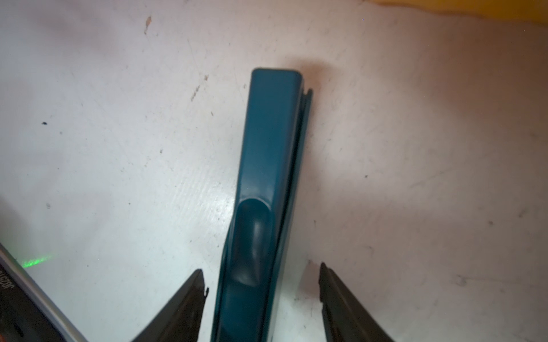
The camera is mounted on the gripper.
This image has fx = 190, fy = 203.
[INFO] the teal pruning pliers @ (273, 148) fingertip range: 6.1 cm
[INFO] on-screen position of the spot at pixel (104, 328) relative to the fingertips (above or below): below
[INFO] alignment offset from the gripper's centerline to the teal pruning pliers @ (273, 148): 0.2 cm right, then 5.9 cm up
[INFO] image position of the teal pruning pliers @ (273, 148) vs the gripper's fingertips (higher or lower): higher
